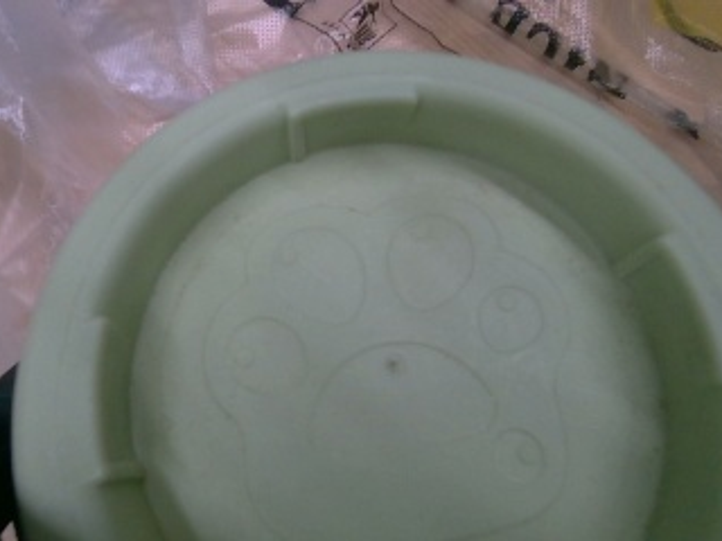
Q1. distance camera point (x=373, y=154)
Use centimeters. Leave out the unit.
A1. 8.8

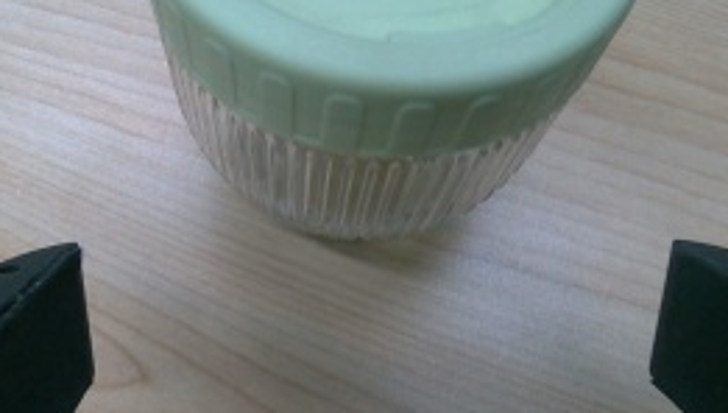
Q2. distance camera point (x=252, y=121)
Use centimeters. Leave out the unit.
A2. 9.1

